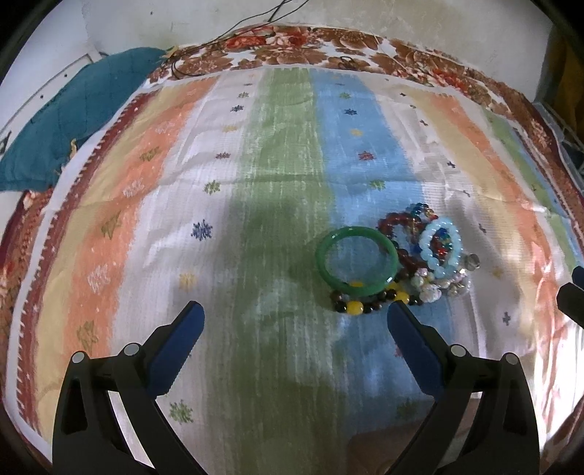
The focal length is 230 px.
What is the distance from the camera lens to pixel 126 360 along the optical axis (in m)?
0.055

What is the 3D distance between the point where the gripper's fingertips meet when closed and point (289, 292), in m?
0.056

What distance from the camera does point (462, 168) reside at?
26.9cm

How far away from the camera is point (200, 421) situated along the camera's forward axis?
0.402ft

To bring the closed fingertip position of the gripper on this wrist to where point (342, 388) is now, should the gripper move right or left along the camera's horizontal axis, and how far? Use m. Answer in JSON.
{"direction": "right", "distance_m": 0.036}

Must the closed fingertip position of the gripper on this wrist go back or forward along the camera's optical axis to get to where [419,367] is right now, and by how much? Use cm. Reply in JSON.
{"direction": "back", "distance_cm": 6.1}

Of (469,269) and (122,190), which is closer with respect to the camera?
(469,269)

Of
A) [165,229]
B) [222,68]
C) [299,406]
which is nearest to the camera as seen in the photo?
[299,406]

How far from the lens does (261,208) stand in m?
0.229

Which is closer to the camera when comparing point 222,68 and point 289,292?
point 289,292

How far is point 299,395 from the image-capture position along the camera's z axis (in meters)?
0.141

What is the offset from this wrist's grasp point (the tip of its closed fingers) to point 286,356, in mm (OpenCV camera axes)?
(-7, 53, 26)

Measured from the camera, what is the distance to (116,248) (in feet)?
0.648

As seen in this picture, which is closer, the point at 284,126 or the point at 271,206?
the point at 271,206

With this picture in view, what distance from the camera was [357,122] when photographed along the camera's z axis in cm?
31.1

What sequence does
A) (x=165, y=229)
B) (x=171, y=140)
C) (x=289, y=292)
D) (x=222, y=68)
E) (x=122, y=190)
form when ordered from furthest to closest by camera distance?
(x=222, y=68) > (x=171, y=140) > (x=122, y=190) > (x=165, y=229) > (x=289, y=292)

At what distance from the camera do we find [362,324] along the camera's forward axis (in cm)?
17.3

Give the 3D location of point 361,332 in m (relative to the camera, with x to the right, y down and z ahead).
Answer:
(0.054, 0.075, 0.169)

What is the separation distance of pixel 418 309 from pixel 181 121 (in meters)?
0.436

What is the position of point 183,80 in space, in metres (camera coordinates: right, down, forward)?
(-0.306, -0.437, 0.437)

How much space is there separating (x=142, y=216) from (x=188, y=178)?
7.5 centimetres

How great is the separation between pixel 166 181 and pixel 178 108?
0.221 m

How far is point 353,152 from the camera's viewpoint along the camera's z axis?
27.5cm

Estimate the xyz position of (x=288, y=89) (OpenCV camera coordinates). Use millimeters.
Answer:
(-14, -292, 362)

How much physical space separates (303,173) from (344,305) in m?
0.156

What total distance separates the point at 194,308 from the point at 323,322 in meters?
0.108

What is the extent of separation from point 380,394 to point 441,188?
0.250 m
